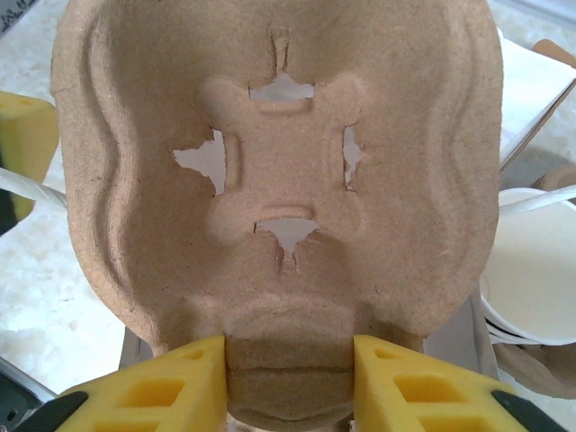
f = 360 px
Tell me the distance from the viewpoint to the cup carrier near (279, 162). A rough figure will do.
About 0.11 m from the camera.
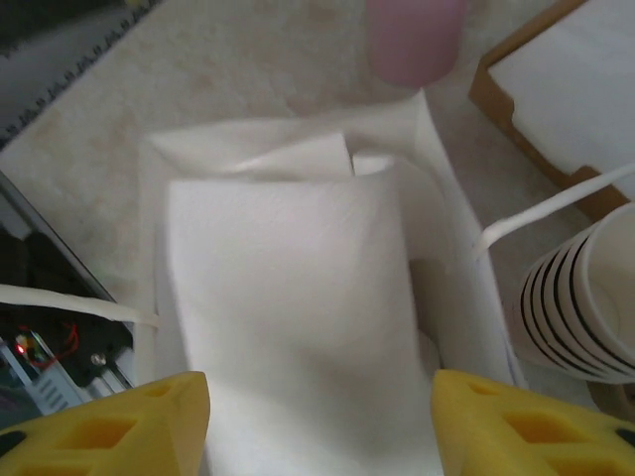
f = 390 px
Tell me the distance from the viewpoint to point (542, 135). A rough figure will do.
About 0.37 m from the camera.
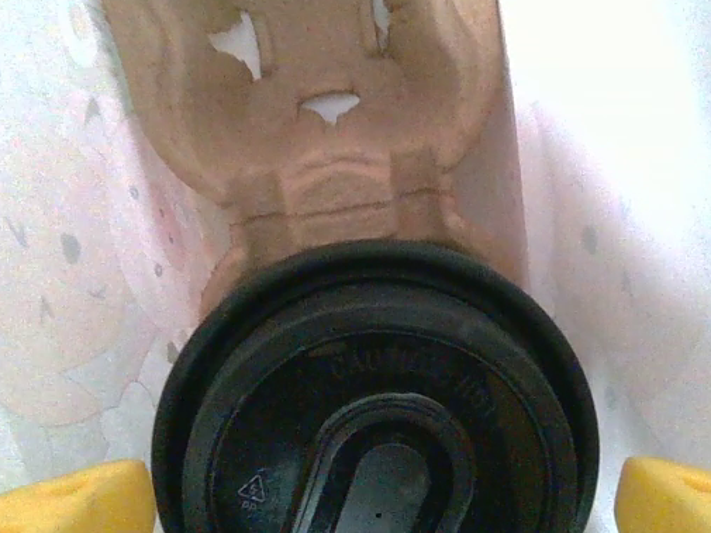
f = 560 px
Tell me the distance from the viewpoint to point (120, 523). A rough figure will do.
About 0.08 m from the camera.
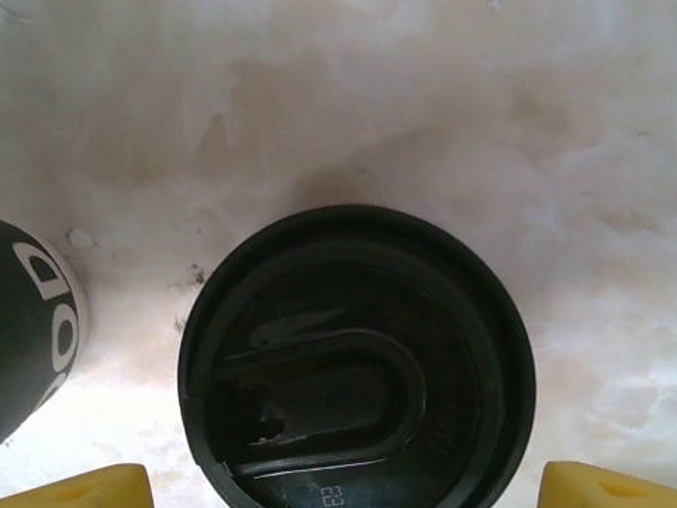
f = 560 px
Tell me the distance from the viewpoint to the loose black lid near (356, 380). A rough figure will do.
About 0.14 m from the camera.
